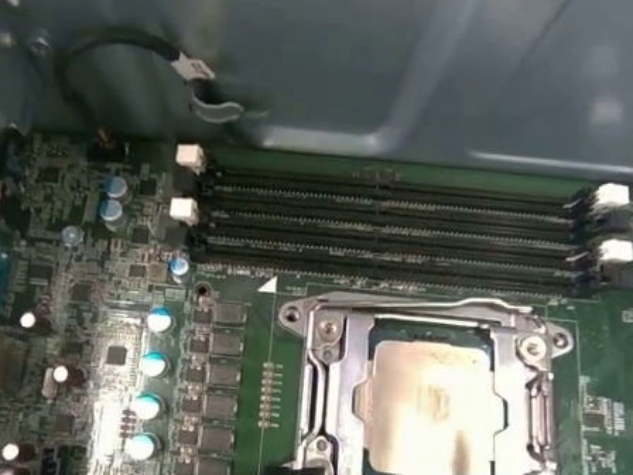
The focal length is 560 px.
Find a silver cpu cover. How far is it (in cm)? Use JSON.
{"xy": [421, 409], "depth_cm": 18.1}
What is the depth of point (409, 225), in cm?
20.4
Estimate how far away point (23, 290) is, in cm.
19.8
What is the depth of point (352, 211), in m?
0.20
